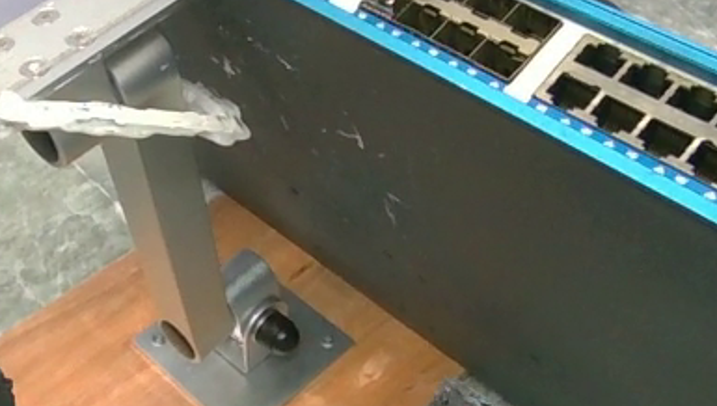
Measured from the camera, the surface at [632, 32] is 23.9 centimetres away.
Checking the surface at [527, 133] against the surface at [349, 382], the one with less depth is the surface at [527, 133].
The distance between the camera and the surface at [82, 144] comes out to 28.8 centimetres.
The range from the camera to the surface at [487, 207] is 29.6 centimetres.
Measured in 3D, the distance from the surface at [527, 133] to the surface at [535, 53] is 2.5 centimetres.
